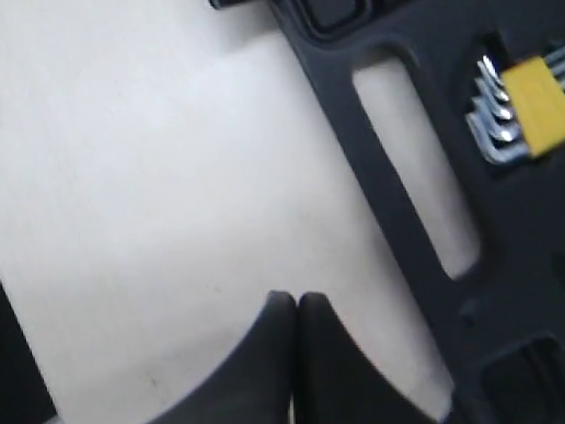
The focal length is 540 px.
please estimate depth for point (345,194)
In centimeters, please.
approximately 22.9 cm
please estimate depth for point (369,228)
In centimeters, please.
approximately 23.1 cm
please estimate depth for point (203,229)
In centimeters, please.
approximately 22.8 cm
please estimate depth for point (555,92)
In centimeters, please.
approximately 20.2 cm
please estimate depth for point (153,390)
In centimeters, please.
approximately 23.3 cm
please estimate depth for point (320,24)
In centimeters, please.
approximately 21.4 cm
